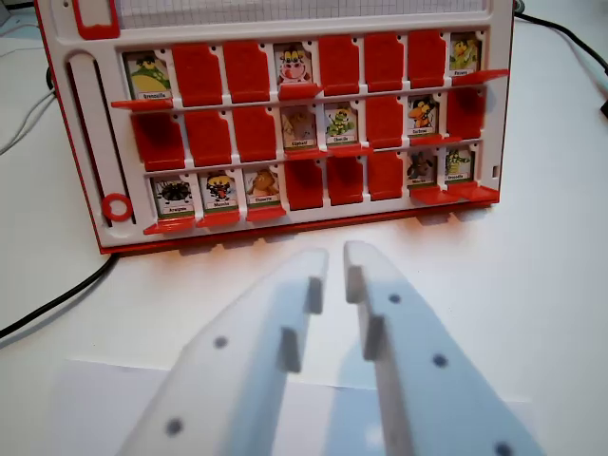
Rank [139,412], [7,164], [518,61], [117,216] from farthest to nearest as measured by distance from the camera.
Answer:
1. [518,61]
2. [7,164]
3. [117,216]
4. [139,412]

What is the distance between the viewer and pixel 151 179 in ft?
0.76

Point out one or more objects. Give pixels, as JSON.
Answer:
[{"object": "black cable", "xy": [57, 299]}]

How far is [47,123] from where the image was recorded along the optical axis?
0.29m

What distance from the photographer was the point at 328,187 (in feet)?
0.81

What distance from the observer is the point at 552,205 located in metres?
0.28

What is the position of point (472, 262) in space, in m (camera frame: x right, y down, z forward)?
(0.126, 0.034, 0.253)

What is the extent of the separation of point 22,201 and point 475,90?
35.8 cm

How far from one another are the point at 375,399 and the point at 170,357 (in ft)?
0.44

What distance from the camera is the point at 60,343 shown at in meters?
0.21

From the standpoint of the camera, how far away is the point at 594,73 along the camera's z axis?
0.35 m

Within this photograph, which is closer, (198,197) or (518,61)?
(198,197)

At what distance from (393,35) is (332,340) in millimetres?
211

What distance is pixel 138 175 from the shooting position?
0.731 feet

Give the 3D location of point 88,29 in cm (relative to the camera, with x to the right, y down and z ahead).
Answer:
(-13.0, -11.2, 19.4)

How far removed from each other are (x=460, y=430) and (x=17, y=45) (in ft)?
1.62

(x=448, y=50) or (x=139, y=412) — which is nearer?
(x=139, y=412)

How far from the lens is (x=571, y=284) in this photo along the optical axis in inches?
9.75
